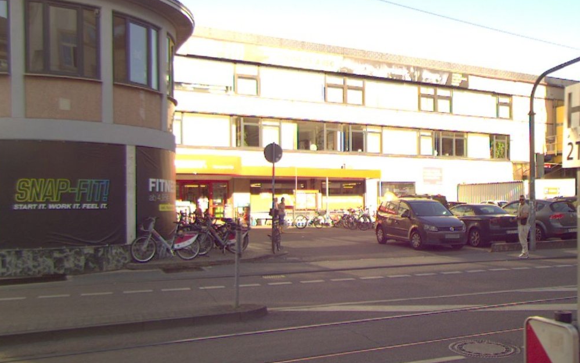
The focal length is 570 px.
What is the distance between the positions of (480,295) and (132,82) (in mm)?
10172

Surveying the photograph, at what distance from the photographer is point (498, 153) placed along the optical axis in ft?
136

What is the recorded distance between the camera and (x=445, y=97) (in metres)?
40.2

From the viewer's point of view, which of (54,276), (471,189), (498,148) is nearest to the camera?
(54,276)

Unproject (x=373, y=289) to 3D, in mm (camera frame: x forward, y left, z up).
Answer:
(9859, -1473, -1808)

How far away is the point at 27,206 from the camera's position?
1385 centimetres

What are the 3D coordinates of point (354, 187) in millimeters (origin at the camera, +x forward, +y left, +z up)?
(37240, -4236, -397)

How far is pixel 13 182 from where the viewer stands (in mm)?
13823

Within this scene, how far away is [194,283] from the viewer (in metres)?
11.2

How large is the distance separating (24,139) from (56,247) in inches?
94.3

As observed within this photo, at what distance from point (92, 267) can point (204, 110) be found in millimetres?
20964

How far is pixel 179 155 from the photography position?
3053 cm

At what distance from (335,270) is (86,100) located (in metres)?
6.94

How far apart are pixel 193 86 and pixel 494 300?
2725 cm

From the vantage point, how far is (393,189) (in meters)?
37.9

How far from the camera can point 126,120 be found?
48.9 feet

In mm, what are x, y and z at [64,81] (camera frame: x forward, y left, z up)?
(14132, 5046, 2171)

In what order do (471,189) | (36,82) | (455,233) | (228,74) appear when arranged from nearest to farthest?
(36,82) → (455,233) → (228,74) → (471,189)

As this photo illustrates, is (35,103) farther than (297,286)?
Yes

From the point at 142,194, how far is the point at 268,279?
517 centimetres

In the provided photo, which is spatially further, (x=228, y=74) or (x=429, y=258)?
(x=228, y=74)

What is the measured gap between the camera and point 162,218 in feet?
52.7
